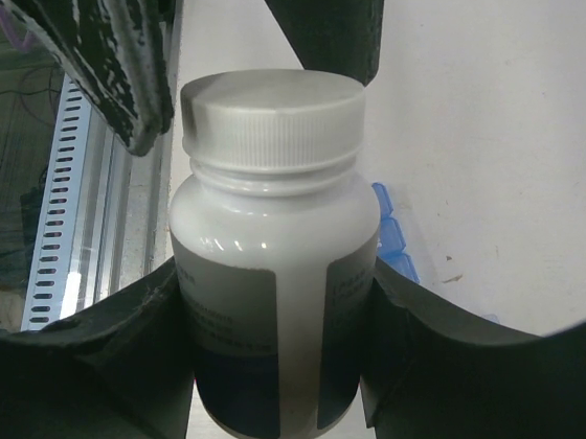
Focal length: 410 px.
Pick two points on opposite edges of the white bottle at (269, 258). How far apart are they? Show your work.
Physical size: about 4.6 cm
Opposite edges: (176, 258), (374, 258)
Apparent size = 374 - 176 = 198 px
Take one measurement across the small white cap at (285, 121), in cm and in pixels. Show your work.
Physical size: about 3.6 cm
Opposite edges: (183, 121), (362, 121)
Apparent size = 362 - 183 = 179 px
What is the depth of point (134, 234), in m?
0.359
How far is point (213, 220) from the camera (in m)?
0.084
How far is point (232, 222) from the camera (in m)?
0.083
